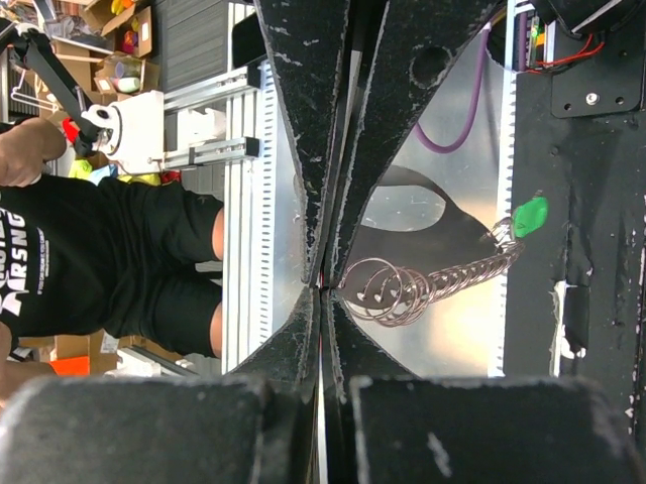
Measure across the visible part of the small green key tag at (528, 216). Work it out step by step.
Real size ≈ 3.7 cm
Edges: (514, 226), (548, 205)
Size in pixels = √((548 − 514)² + (226 − 205)²) = 40 px
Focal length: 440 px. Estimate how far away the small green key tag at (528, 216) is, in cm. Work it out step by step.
Distance = focal length × real size ÷ size in pixels = 440 × 3.7 ÷ 40 = 40.7 cm
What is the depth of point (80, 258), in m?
0.93
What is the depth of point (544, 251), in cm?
42.1
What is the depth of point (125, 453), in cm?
3.1
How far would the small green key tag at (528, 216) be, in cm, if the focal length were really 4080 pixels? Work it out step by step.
Distance = focal length × real size ÷ size in pixels = 4080 × 3.7 ÷ 40 = 377.4 cm
